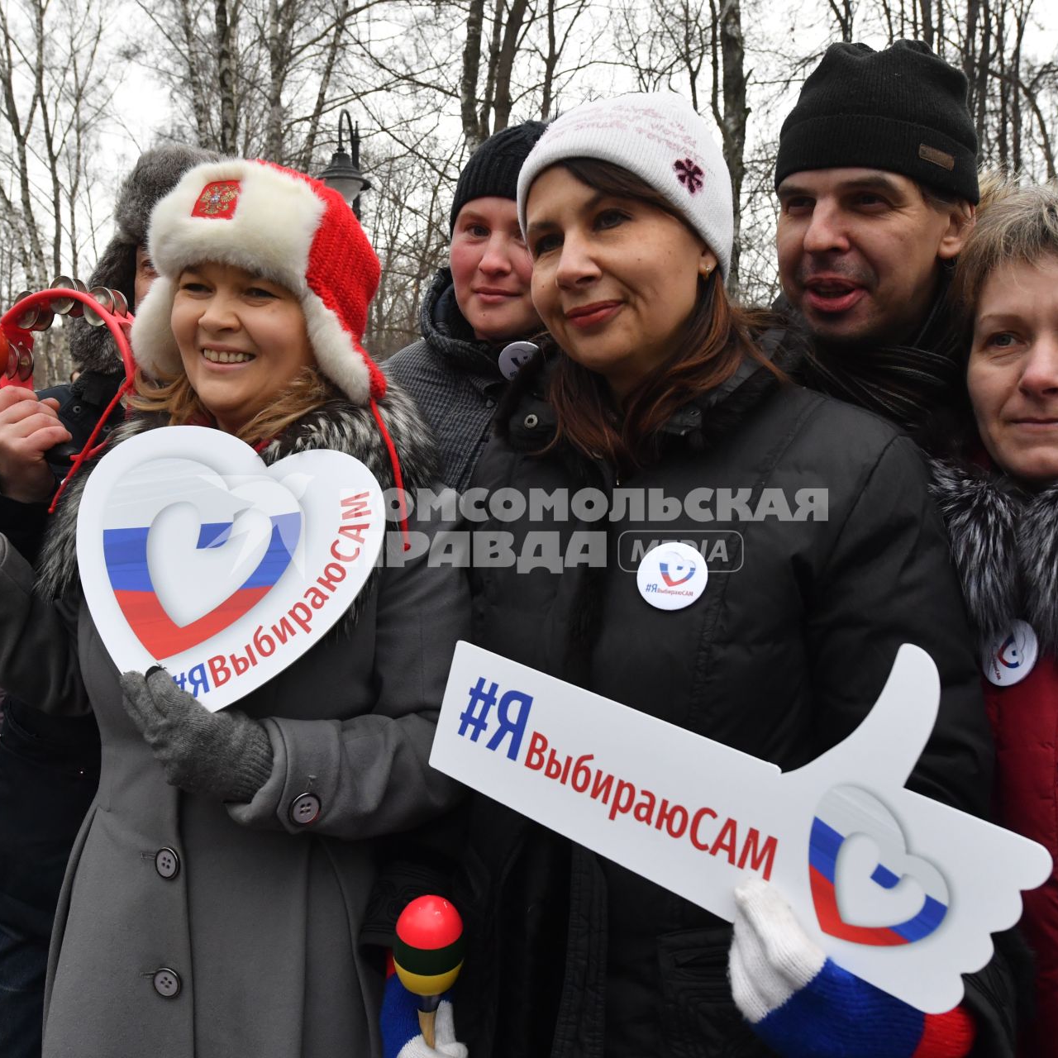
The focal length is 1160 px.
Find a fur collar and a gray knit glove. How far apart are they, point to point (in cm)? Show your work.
Fur collar: pixel (293, 440), depth ≈ 121.9 cm
Gray knit glove: pixel (198, 738), depth ≈ 106.2 cm
Offset across the image ≈ 29.0 cm
Depth offset = 121.9 − 106.2 = 15.7 cm
Straight-line distance = √(offset across the image² + depth offset²) = √(29.0² + 15.7²) = 33.0 cm
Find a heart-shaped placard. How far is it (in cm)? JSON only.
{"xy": [222, 554], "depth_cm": 118.0}
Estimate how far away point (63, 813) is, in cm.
136.9
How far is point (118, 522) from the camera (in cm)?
121.5
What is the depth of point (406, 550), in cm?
120.2
